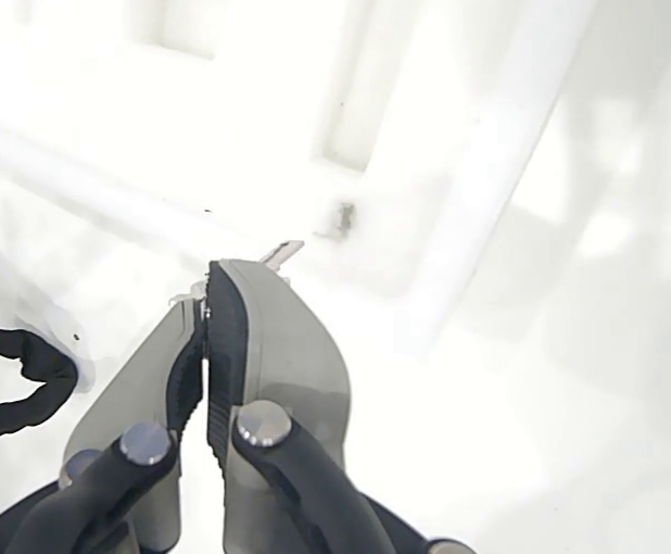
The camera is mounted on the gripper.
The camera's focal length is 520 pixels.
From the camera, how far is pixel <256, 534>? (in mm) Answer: I'd estimate 88 millimetres.
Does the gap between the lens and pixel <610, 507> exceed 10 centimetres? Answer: Yes
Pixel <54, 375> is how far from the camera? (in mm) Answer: Pixel <54, 375> sits about 319 millimetres away.
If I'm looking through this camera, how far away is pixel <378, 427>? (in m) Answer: It's 0.258 metres away.
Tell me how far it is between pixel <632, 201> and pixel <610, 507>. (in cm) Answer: About 12.4 centimetres.
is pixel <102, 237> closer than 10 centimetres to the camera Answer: No
